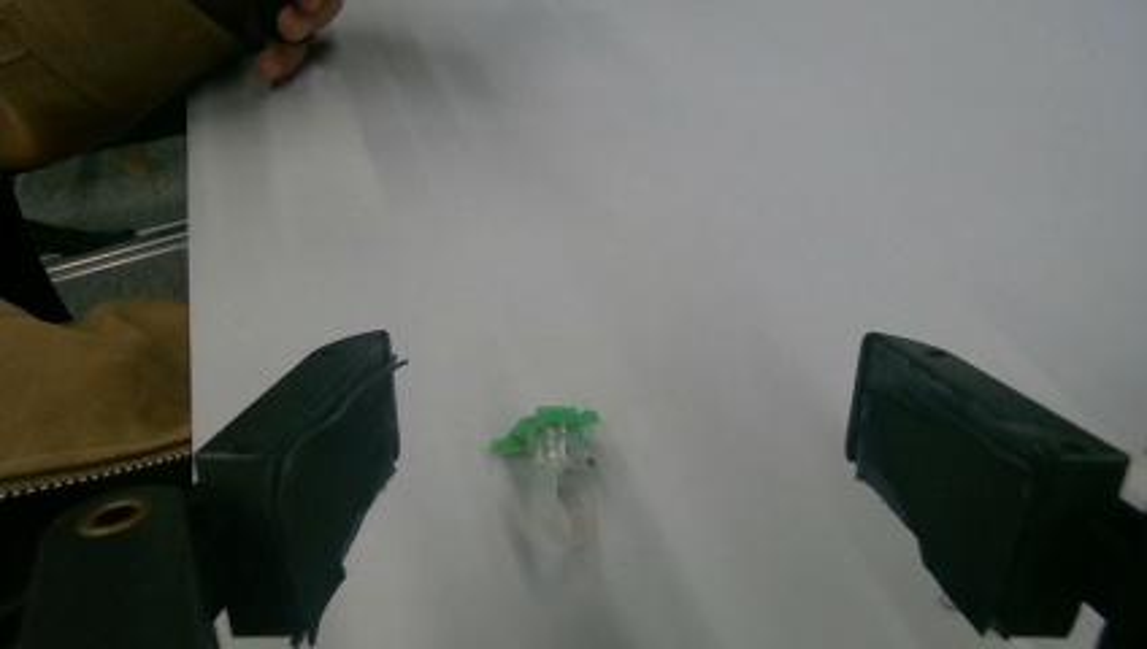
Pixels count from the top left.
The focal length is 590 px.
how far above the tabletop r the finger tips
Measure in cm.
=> 5.5cm
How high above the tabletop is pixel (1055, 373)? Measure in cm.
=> 0.0cm
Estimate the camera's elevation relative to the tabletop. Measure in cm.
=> 14.9cm
